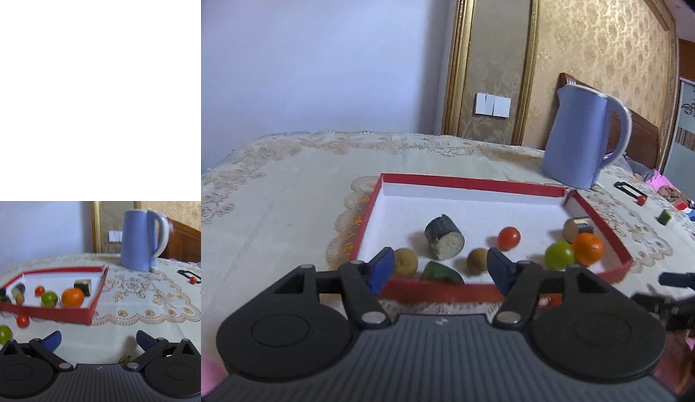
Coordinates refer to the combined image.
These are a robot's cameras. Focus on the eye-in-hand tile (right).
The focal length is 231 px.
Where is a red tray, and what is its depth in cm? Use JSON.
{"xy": [472, 180], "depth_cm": 33.0}
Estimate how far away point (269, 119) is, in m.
0.69
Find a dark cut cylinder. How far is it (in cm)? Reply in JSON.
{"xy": [445, 237], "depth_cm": 21.1}
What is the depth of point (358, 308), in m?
0.06
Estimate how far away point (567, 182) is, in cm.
46.1
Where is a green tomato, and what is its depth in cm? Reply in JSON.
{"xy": [559, 255], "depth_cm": 21.4}
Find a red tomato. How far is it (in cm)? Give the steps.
Location: (509, 237)
Opposite edges: (496, 244), (520, 232)
Size in the image = sqrt((520 - 496)^2 + (244 - 232)^2) = 27 px
True size ≈ 2.9 cm
Depth = focal length * true size / size in the image = 231 * 2.9 / 27 = 24.8 cm
